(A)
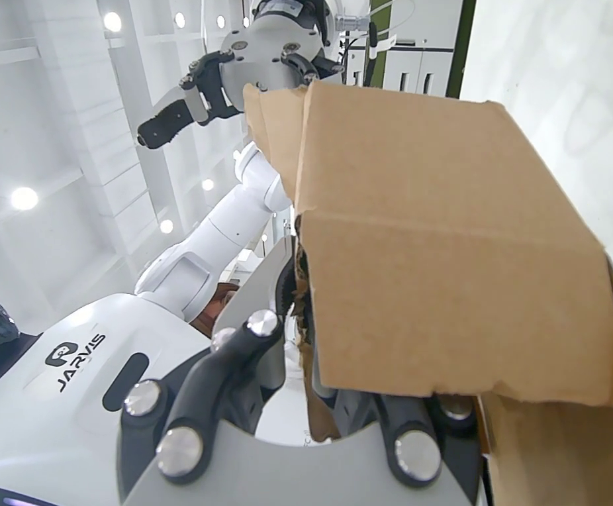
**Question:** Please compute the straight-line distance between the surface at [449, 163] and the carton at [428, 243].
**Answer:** around 0.029 m

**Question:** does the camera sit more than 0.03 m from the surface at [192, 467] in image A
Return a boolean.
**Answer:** true

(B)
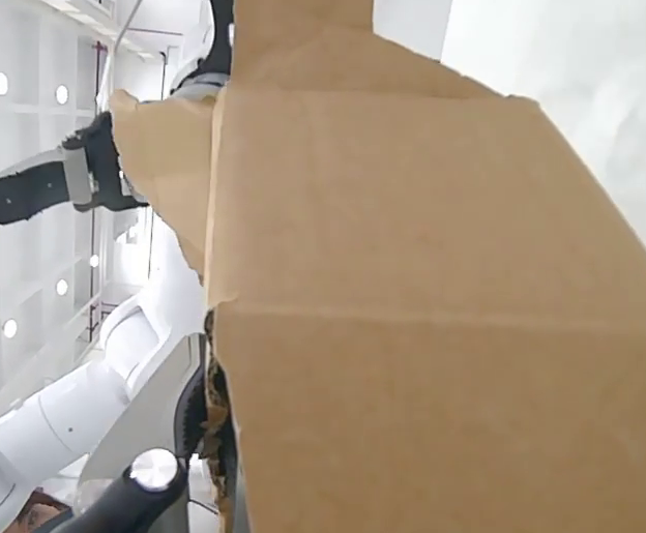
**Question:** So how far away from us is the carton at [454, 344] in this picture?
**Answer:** around 0.069 m

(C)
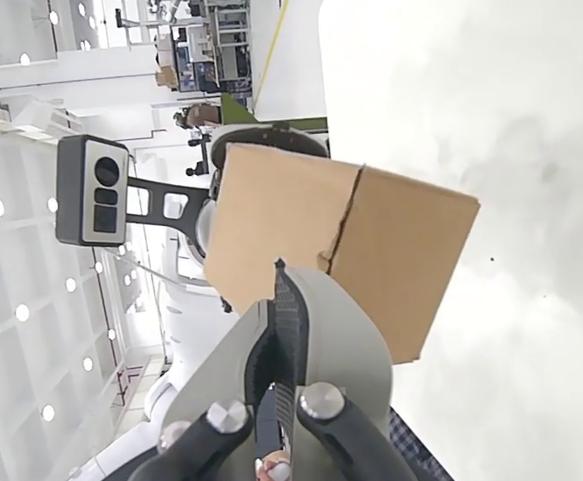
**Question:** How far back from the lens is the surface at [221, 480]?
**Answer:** around 0.076 m

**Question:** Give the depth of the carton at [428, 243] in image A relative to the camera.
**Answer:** around 0.066 m

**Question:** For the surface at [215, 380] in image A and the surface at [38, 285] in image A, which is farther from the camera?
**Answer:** the surface at [38, 285] in image A

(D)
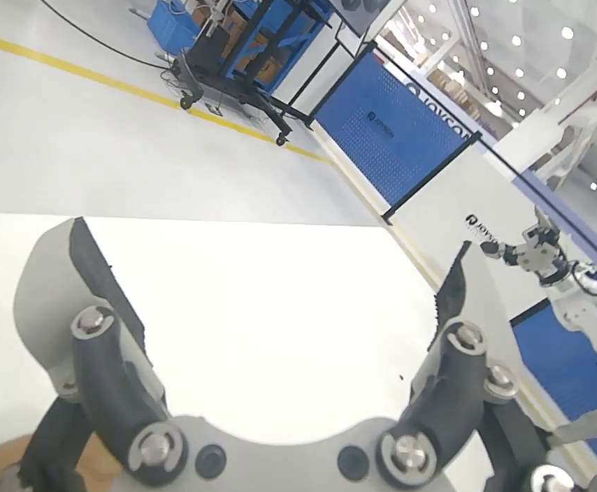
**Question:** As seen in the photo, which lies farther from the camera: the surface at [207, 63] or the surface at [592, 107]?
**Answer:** the surface at [592, 107]

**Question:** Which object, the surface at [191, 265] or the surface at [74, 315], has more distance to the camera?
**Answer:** the surface at [191, 265]

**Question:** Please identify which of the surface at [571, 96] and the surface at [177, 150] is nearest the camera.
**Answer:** the surface at [177, 150]

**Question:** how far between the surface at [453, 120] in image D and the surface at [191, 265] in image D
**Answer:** around 3.444 m

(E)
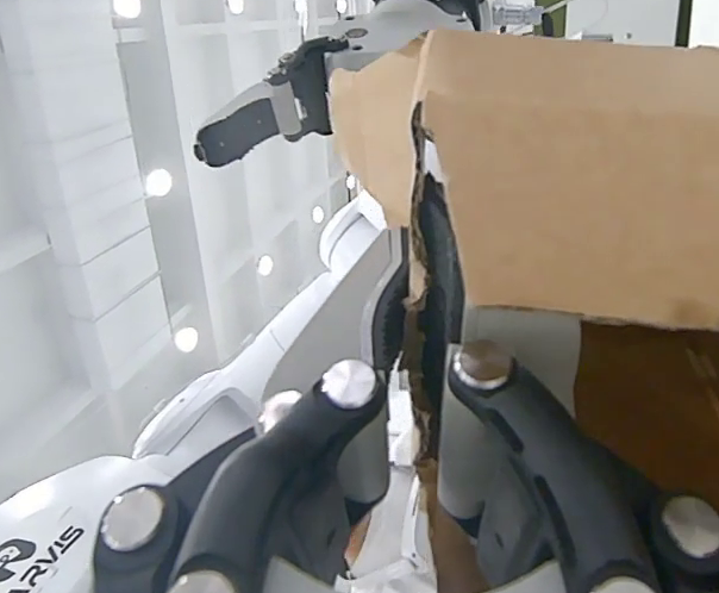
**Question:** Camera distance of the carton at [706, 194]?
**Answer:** around 0.065 m

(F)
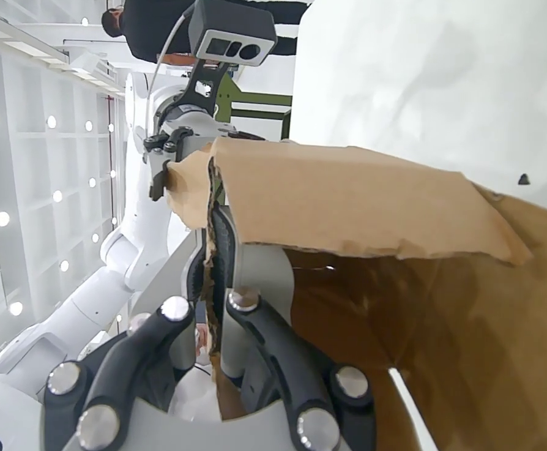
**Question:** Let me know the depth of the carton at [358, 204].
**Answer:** around 0.076 m

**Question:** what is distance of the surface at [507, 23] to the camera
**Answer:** around 0.200 m

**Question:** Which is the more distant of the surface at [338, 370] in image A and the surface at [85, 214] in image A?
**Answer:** the surface at [85, 214] in image A

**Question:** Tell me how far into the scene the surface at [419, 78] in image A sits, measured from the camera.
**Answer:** around 0.955 m

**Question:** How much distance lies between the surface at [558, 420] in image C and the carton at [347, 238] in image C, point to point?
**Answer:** around 0.225 m

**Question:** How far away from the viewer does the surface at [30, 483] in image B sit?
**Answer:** around 0.487 m

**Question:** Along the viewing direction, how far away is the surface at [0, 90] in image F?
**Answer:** around 3.391 m

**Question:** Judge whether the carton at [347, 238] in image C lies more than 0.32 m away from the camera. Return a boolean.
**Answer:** false

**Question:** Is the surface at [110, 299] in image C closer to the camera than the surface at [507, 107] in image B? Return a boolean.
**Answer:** false

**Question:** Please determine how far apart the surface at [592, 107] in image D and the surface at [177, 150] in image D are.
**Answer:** around 5.672 m

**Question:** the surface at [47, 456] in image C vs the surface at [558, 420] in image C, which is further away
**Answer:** the surface at [47, 456] in image C

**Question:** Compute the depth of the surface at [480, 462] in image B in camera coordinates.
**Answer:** around 0.063 m

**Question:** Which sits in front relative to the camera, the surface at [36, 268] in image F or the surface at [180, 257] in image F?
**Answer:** the surface at [180, 257] in image F

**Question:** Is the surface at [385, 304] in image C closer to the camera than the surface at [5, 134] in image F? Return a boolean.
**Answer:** true

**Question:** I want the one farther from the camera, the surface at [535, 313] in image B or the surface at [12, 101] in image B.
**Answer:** the surface at [12, 101] in image B

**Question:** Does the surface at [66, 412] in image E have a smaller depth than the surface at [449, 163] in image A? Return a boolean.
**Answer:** false

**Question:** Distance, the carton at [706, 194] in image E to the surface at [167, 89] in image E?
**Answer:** around 5.268 m

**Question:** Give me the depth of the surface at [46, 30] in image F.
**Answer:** around 3.419 m

